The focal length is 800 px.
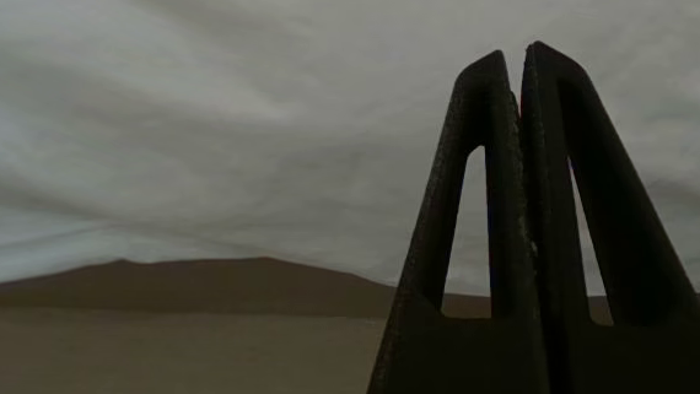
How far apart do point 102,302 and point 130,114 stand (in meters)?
0.566

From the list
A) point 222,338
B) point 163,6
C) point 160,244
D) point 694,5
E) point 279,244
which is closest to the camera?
point 694,5

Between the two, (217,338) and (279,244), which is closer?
(279,244)

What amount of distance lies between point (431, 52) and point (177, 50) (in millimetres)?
110

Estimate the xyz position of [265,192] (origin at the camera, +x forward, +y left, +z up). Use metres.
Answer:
(0.374, 0.037, 0.003)

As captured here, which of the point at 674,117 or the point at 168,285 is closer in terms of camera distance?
the point at 674,117

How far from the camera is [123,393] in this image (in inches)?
32.89

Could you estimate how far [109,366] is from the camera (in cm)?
85.2

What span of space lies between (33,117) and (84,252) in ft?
0.378

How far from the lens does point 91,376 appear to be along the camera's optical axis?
0.851 metres

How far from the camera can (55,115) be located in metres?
0.378

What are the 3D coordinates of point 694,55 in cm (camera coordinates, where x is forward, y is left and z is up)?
(31.1, -14.2, 5.8)

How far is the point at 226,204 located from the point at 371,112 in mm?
90

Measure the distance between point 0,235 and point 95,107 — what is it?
139 millimetres

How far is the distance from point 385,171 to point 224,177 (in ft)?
0.245

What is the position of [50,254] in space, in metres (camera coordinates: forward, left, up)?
(0.475, 0.164, -0.030)

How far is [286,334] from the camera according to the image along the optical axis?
837mm

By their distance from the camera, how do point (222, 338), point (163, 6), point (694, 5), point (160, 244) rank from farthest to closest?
point (222, 338)
point (160, 244)
point (163, 6)
point (694, 5)

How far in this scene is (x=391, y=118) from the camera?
1.098 ft

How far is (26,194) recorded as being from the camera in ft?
1.340

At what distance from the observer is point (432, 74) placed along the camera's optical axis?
1.060 ft

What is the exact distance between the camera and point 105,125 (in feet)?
1.227

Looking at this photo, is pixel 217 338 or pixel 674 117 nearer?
pixel 674 117
